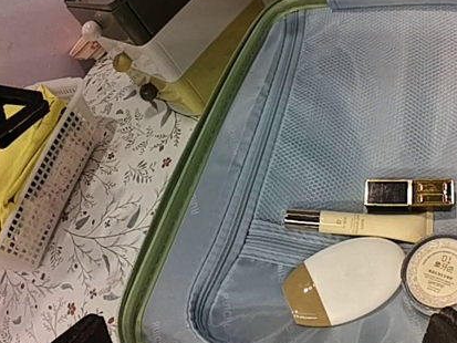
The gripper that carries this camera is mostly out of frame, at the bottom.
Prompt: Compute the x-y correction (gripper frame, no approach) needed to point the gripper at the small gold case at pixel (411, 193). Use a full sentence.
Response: To center the small gold case at pixel (411, 193) on the tool axis, the gripper moves 4.6 inches right and 2.7 inches down.

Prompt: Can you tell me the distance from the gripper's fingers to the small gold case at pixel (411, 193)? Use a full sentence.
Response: The small gold case at pixel (411, 193) is located 8.9 inches from the end effector's fingertips.

